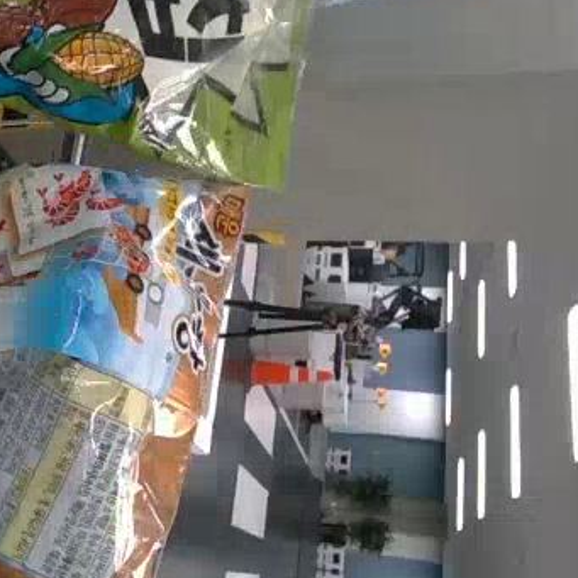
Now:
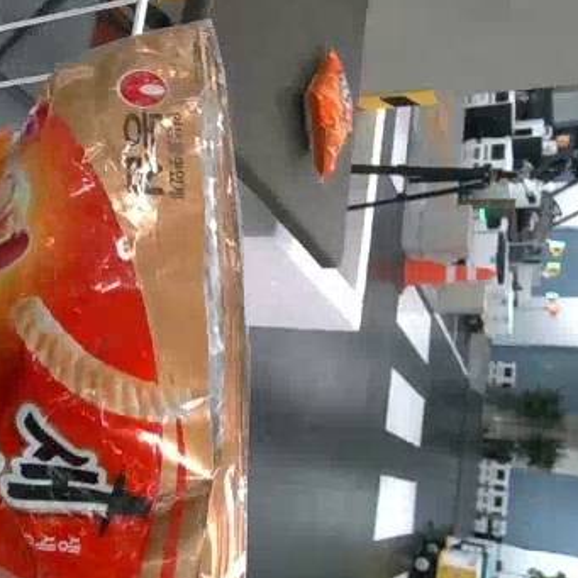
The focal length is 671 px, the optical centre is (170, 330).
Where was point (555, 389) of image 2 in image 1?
[384, 475]
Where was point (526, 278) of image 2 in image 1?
[359, 373]
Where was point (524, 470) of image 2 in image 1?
[357, 554]
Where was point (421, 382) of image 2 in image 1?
[265, 474]
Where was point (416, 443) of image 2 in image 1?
[259, 535]
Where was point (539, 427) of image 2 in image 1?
[370, 512]
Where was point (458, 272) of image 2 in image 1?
[301, 373]
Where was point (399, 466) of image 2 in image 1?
[243, 560]
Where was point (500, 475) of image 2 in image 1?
[336, 559]
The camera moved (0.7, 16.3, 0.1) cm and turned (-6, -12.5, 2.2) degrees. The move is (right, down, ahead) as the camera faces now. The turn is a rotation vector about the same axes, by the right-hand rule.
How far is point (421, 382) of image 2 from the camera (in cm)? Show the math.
Match in image 1: (265, 474)
Lens distortion: small
Corrected for the turn = (265, 474) rotated by (6, 12.5, -2.2) degrees = (423, 401)
Parallax in y = 401 - 382 = 19 px
Pixels from centre = 401 - 330 = 71 px
Depth = (focal length · move down - pixels from centre · move ahead) / parallax = (671 · 16.3 - 71 · 0.1) / 19 = (10937.3 - 7.1) / 19 = 10930.2 / 19 = 575.3 cm
